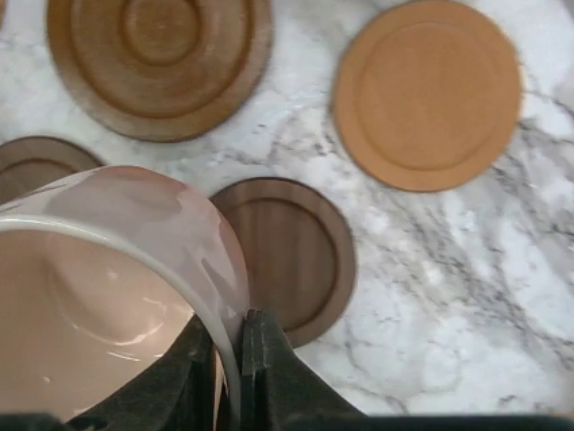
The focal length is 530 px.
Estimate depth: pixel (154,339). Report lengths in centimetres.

17.8 cm

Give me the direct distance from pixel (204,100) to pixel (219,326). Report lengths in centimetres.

16.7 cm

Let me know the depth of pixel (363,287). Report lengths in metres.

0.276 m

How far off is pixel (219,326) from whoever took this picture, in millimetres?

114 mm

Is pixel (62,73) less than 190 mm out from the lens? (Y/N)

N

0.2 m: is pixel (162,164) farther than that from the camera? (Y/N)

Y

